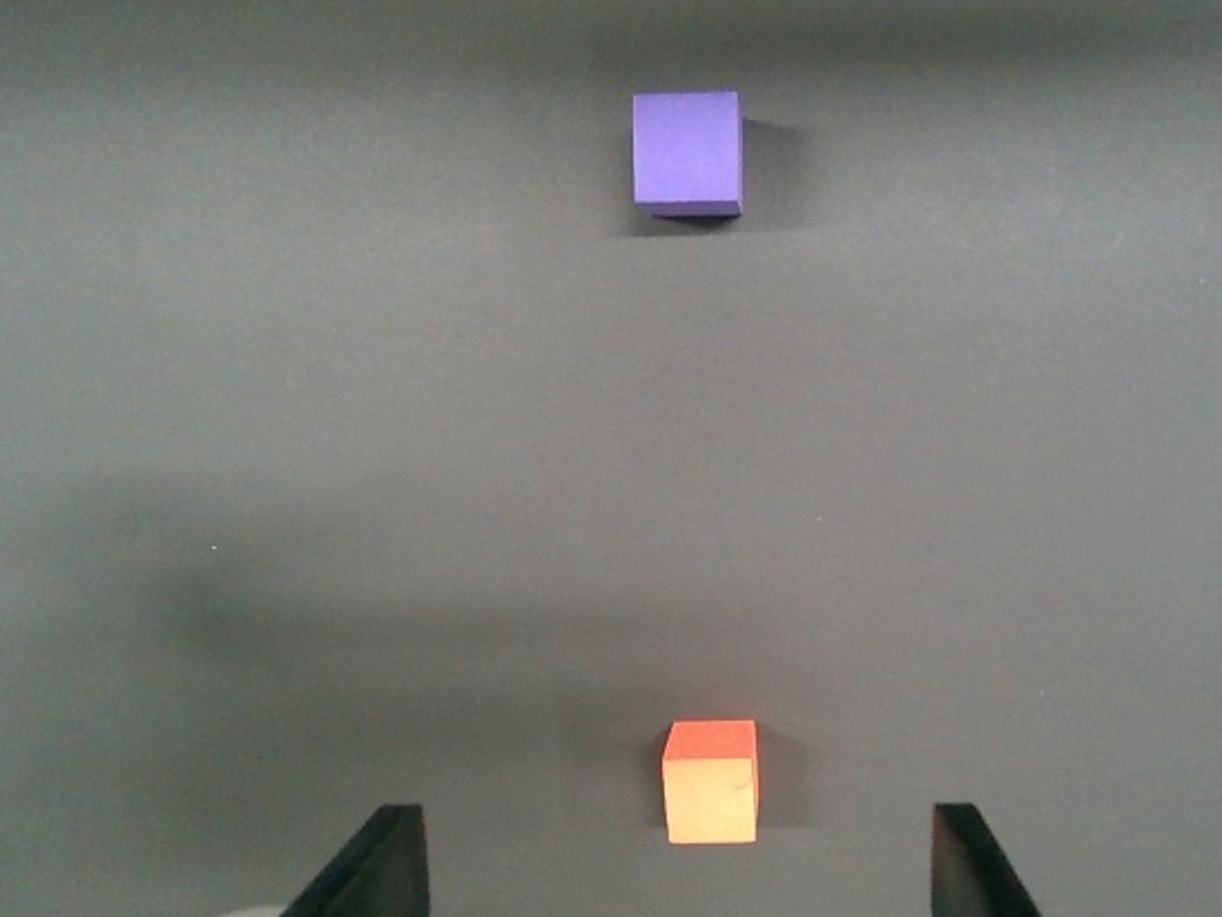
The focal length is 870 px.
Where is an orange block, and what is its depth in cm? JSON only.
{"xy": [710, 755], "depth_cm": 58.7}
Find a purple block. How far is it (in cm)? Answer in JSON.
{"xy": [685, 130], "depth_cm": 49.9}
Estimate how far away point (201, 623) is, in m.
0.65
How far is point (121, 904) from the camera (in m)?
0.71
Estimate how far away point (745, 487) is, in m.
0.60
